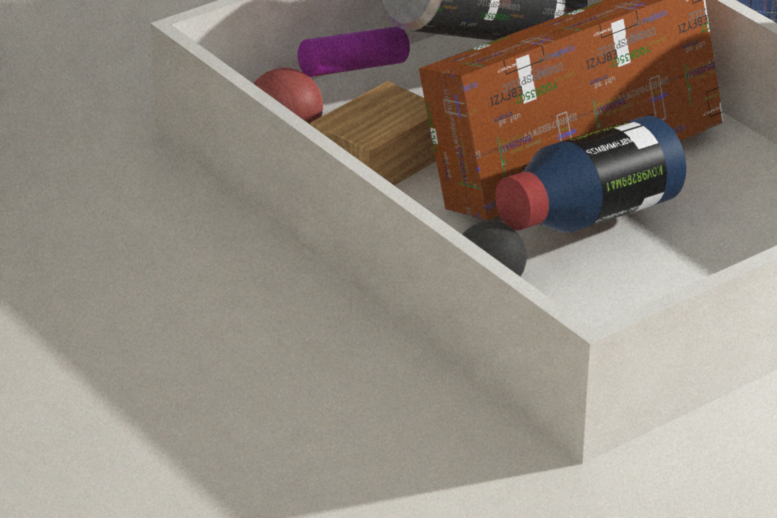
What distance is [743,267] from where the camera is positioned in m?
1.322

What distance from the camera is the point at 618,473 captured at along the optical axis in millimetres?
1302

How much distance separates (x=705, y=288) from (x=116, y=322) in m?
0.324

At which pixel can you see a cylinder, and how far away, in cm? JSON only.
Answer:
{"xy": [353, 51], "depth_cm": 155.3}

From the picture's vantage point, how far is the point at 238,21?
1560 millimetres

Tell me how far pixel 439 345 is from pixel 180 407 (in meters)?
0.145

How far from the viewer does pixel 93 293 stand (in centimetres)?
143.0

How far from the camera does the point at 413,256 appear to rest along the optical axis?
4.512 ft

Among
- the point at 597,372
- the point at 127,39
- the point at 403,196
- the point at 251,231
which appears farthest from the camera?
the point at 127,39

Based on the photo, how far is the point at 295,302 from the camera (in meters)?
1.424

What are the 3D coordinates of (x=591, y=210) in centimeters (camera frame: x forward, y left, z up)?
(142.3, -11.1, 2.6)

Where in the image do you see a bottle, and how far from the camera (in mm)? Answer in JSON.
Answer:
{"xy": [595, 177], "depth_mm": 1421}

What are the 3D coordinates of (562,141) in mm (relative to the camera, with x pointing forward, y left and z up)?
(1441, -97, 66)

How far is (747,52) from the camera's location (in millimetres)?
1553

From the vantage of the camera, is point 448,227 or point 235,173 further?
point 235,173

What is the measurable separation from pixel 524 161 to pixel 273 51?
20.1cm

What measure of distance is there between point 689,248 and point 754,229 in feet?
0.146

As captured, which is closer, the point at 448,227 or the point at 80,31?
the point at 448,227

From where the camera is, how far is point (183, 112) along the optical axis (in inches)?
60.43
